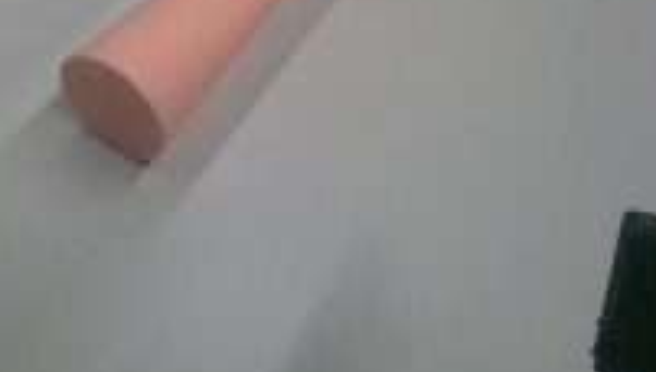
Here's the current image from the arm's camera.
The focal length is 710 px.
What distance is there between the surface at (x=181, y=70) and the surface at (x=93, y=128) (centimetres)? Leave out the unit. -> 2.9
Does the surface at (x=239, y=194) fall at a range of less than 40 cm from the camera? Yes or no? -> Yes
What is the depth value of the surface at (x=422, y=155) (centimetres)? Leave out the unit. -> 19.9
How much distance separates the camera from the surface at (x=93, y=128) (centimetres)? Leave out the unit. -> 17.0
